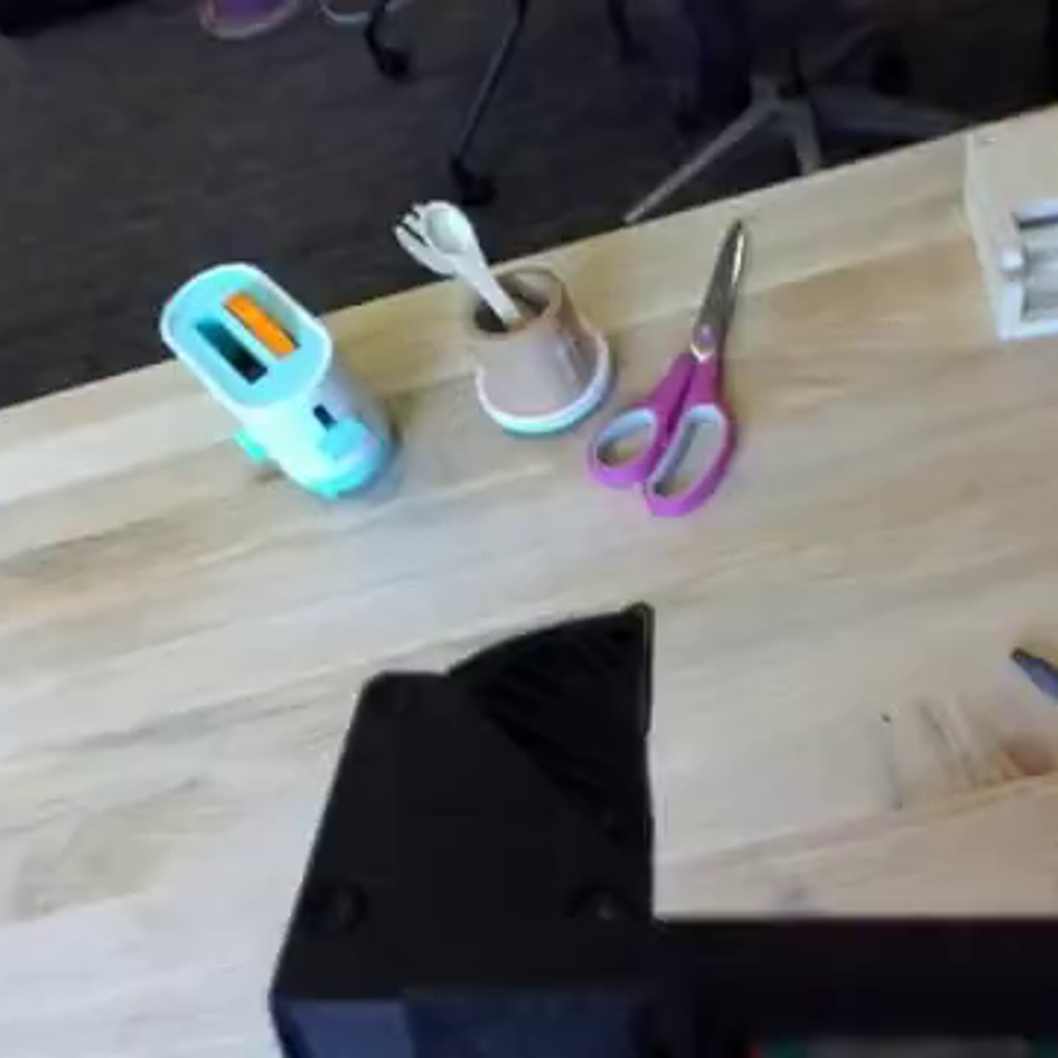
[request] Give the true size of the small blue toy toaster at <277, 374> along its longest axis. Measure in m. Format: JSON
[reply] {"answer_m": 0.149}
[request] What's the straight distance from the small blue toy toaster at <277, 374> over to the fork at <451, 245> (m)? Format: JSON
[reply] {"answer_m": 0.110}
[request] Could a parallel gripper set to 0.09m close around the small blue toy toaster at <277, 374>? Format: JSON
[reply] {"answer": true}
